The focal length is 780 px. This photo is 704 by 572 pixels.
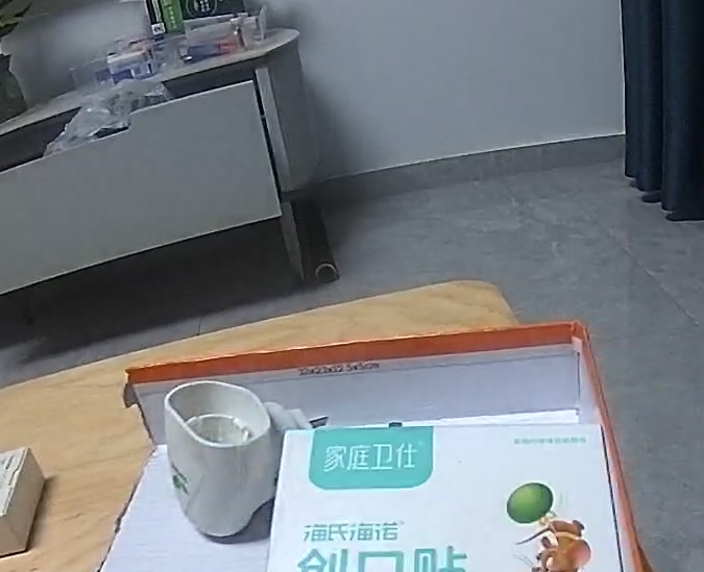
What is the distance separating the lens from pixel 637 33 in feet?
4.650

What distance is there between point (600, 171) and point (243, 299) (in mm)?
849

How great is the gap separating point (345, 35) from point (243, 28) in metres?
0.328

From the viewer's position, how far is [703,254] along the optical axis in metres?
1.319

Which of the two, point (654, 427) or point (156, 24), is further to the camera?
point (156, 24)

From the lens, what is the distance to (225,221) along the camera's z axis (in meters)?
1.265

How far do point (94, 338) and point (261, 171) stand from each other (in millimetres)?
480

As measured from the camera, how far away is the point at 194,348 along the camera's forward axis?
501 millimetres

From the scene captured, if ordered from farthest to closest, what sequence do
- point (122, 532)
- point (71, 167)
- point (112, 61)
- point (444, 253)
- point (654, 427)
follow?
point (444, 253), point (112, 61), point (71, 167), point (654, 427), point (122, 532)

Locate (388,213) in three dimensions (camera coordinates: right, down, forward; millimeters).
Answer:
(76, -158, 1682)

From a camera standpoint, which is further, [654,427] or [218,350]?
[654,427]

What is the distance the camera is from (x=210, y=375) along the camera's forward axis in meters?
0.381

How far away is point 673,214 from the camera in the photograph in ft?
4.727

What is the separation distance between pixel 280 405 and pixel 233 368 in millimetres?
30

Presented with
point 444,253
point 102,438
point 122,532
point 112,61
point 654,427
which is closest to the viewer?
point 122,532

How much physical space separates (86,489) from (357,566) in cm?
30.1

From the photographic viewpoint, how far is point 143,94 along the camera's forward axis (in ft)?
4.027

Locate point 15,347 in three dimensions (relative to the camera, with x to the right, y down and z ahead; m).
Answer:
(-0.683, 0.095, 1.481)

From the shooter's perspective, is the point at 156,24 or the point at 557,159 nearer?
the point at 156,24

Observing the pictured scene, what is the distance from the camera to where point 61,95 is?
4.700ft

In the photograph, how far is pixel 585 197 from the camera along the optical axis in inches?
63.21

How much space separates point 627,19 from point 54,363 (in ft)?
4.200

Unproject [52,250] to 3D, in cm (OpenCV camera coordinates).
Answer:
(-49.9, -7.8, 124.6)
